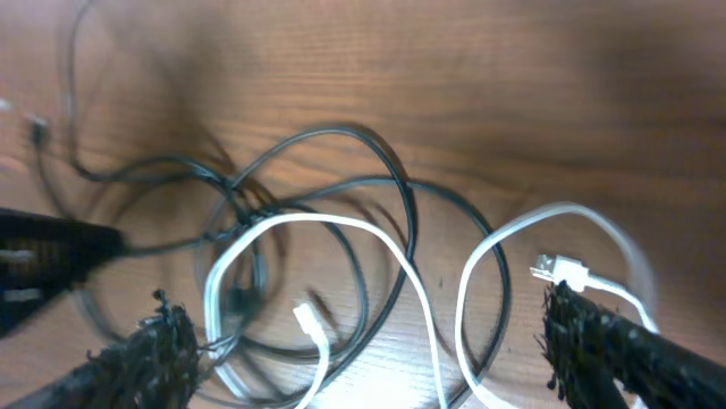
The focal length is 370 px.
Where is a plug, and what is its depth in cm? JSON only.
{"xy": [558, 268], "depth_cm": 21.0}
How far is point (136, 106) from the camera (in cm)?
33.0
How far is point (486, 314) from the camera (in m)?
0.22
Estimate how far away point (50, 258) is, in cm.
20.7
